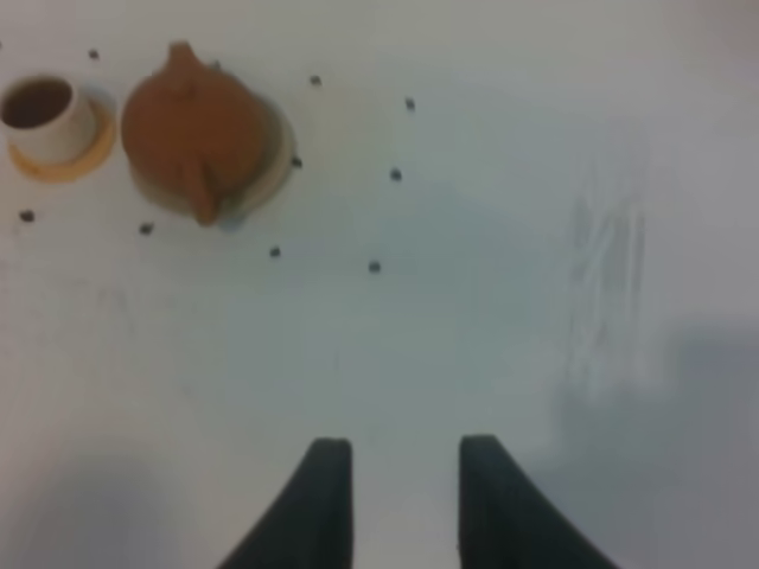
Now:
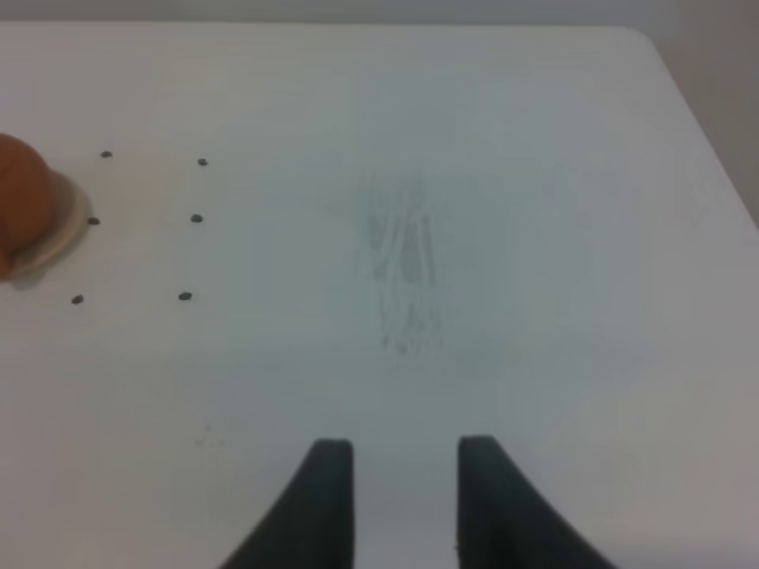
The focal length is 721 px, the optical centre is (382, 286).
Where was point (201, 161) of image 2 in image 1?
[407, 104]
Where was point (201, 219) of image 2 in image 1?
[399, 177]
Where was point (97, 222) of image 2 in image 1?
[300, 164]
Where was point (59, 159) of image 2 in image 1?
[270, 78]
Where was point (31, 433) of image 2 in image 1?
[224, 386]
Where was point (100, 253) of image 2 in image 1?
[299, 202]
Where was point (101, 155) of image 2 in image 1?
[310, 81]
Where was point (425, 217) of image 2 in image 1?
[641, 208]
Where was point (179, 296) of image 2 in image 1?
[368, 267]
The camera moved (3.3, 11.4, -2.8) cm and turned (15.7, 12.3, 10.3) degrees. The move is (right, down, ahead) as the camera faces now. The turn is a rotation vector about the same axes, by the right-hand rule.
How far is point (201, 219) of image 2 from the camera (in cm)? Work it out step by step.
Same point in image 1: (399, 177)
Lens distortion: small
Corrected for the turn = (399, 177) rotated by (-15.7, -12.3, -10.3) degrees = (240, 388)
Shift in y = 388 - 219 = 169 px
Pixels from centre = 388 - 286 = 102 px
Depth = (focal length · move down - pixels from centre · move ahead) / shift = (721 · 11.4 - 102 · (-2.8)) / 169 = (8219.4 - (-285.6)) / 169 = 8505 / 169 = 50.3 cm
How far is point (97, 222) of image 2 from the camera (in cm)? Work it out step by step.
Same point in image 1: (300, 164)
Lens distortion: small
Corrected for the turn = (300, 164) rotated by (-15.7, -12.3, -10.3) degrees = (134, 394)
Shift in y = 394 - 222 = 172 px
Pixels from centre = 394 - 286 = 108 px
Depth = (focal length · move down - pixels from centre · move ahead) / shift = (721 · 11.4 - 108 · (-2.8)) / 172 = (8219.4 - (-302.4)) / 172 = 8521.8 / 172 = 49.5 cm
